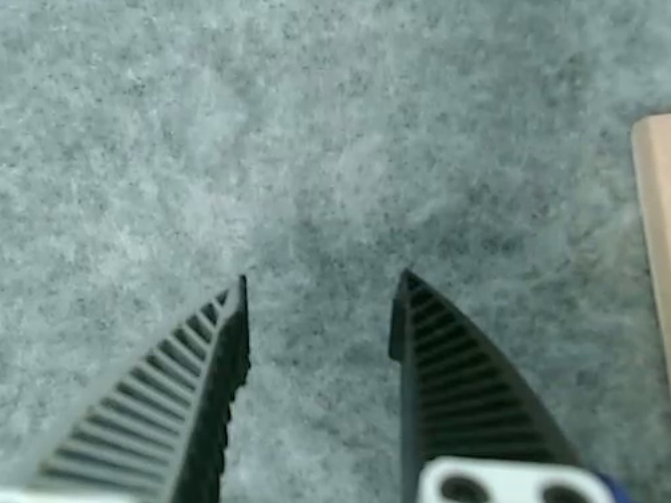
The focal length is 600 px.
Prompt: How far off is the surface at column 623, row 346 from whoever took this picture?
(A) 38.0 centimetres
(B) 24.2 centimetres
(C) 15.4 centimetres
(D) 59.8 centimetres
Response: (C)

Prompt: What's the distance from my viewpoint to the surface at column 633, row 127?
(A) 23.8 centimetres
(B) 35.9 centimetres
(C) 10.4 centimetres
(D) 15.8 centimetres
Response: (D)

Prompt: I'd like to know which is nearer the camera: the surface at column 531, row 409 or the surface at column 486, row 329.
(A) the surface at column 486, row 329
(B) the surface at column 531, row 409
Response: (B)

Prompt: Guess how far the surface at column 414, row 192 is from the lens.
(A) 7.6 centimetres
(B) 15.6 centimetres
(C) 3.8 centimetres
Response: (B)

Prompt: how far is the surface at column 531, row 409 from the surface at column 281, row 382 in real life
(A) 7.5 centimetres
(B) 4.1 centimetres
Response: (A)

